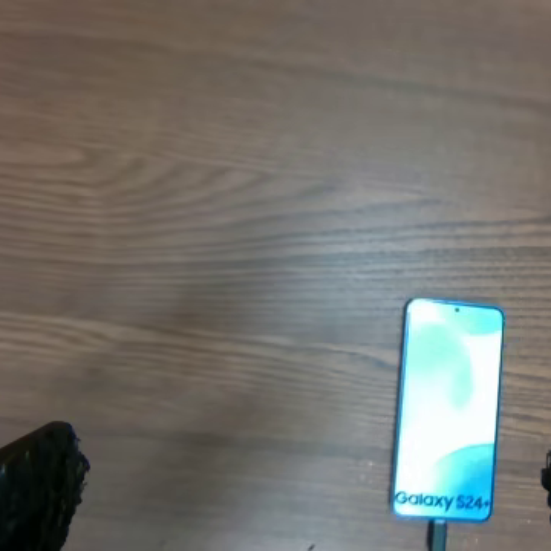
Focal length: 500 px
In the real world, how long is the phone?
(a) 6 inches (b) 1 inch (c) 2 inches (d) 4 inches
a
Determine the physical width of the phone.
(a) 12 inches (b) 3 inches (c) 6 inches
b
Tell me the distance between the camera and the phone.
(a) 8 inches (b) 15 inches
b
